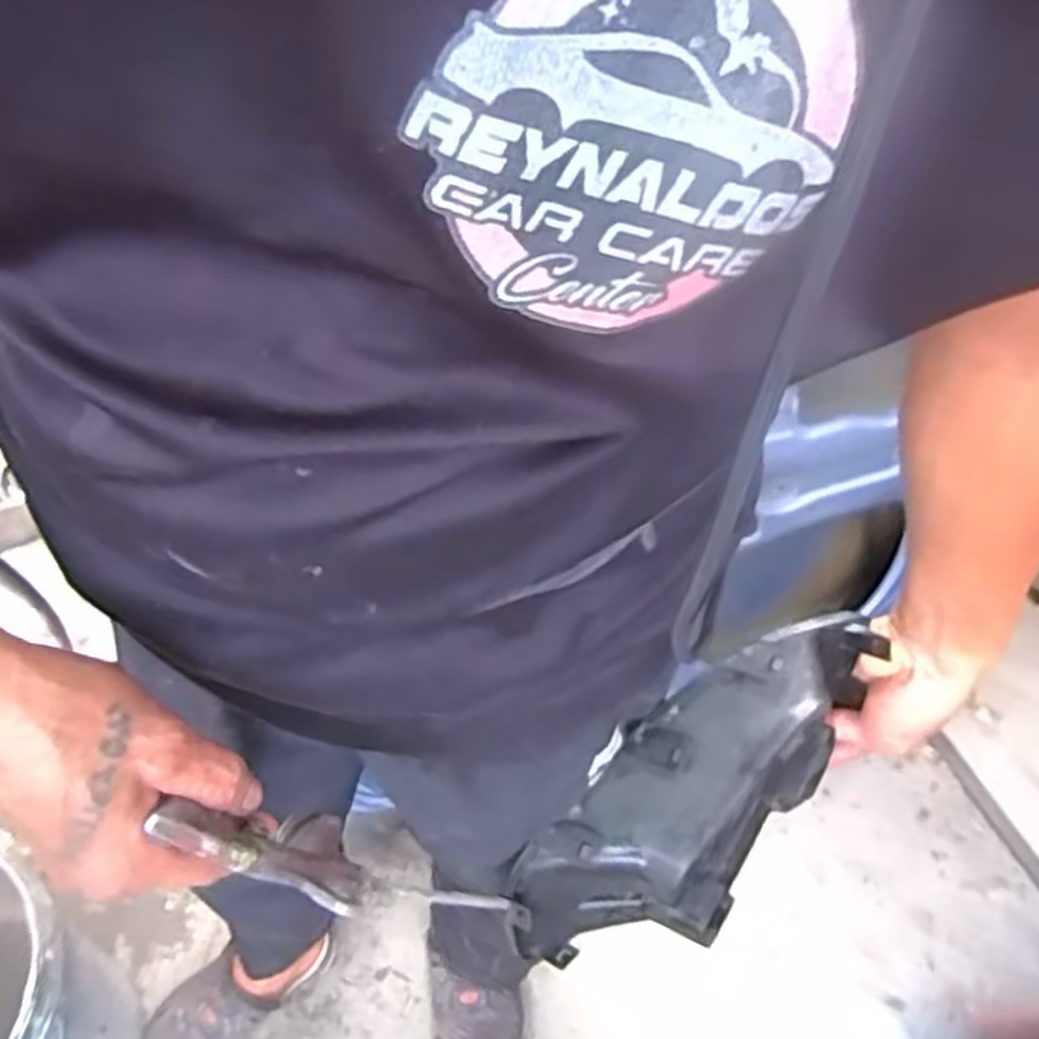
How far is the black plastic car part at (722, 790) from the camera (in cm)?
58.2
